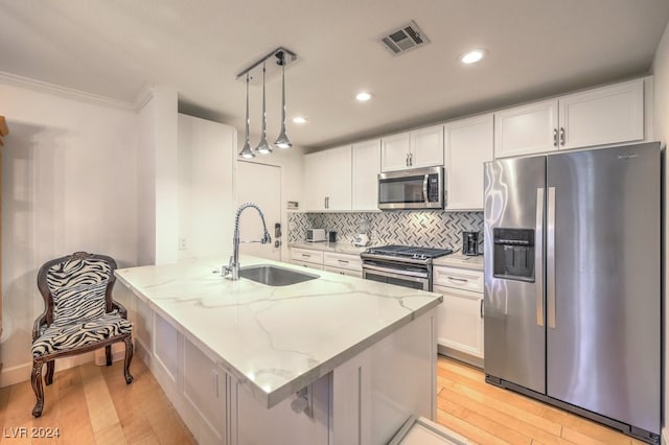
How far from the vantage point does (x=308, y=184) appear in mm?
4293

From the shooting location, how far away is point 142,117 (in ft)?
8.61

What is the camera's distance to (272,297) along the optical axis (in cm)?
145

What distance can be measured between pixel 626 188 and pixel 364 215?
2.67m

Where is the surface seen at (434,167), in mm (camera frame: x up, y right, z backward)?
(552, 1005, -2928)

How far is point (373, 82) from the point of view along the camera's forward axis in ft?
7.36

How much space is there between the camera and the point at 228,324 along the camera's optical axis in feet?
3.60

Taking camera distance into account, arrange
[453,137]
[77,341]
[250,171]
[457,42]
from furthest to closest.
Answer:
[250,171] → [453,137] → [77,341] → [457,42]

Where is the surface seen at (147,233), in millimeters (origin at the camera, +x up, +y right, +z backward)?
(-95, -1612, -2514)

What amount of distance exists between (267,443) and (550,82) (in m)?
2.91

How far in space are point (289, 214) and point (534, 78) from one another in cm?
314

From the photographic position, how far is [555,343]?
1.98 metres

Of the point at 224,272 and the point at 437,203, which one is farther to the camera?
the point at 437,203

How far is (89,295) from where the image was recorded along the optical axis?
2.35m

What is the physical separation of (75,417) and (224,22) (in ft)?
8.57

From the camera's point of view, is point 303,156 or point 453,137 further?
point 303,156

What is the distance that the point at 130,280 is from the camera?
5.74 ft

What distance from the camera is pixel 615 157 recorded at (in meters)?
1.76

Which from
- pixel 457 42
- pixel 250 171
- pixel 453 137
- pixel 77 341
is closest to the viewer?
pixel 457 42

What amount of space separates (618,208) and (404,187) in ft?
5.63

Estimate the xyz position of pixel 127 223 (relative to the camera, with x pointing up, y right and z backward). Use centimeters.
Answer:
(0, -198, -277)

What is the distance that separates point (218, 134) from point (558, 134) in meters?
2.98

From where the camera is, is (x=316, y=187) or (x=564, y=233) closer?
(x=564, y=233)
